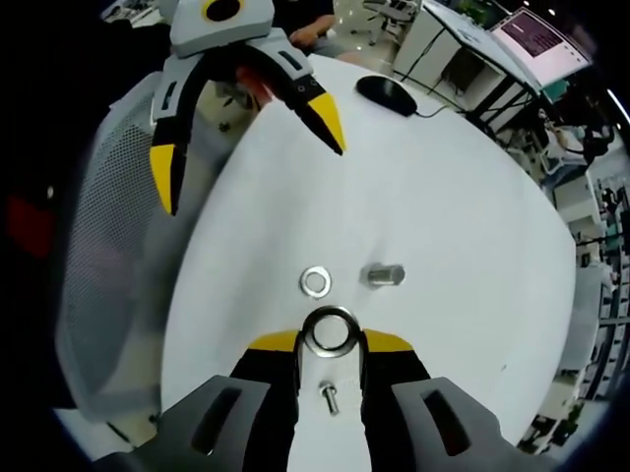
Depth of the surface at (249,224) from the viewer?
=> 0.230 metres
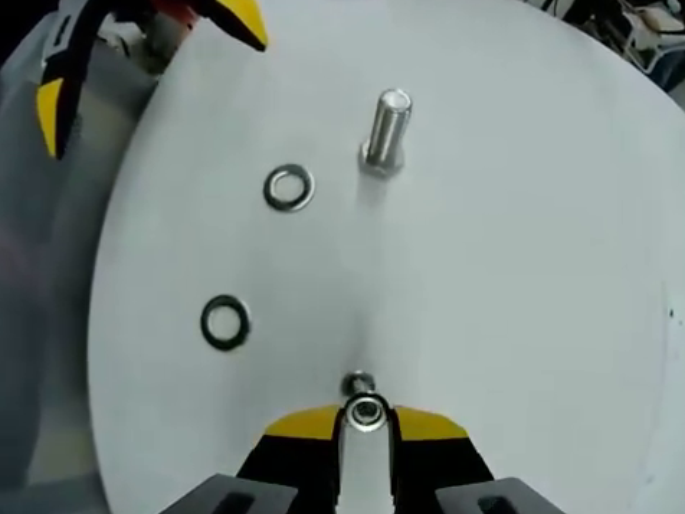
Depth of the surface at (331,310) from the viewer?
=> 0.186 metres
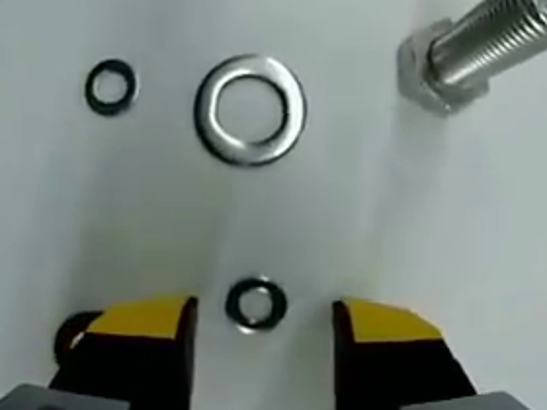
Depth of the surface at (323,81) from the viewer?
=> 0.129 metres
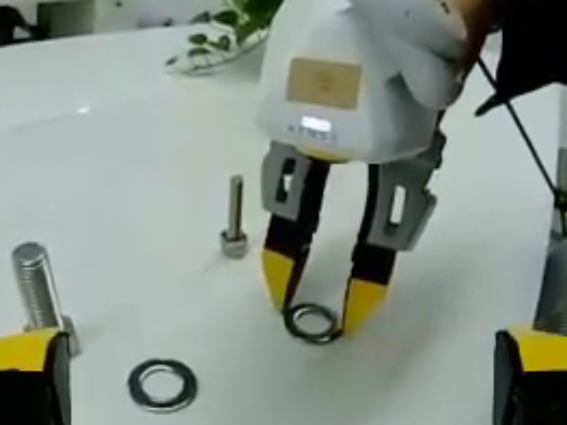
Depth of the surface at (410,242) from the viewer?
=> 0.226 metres
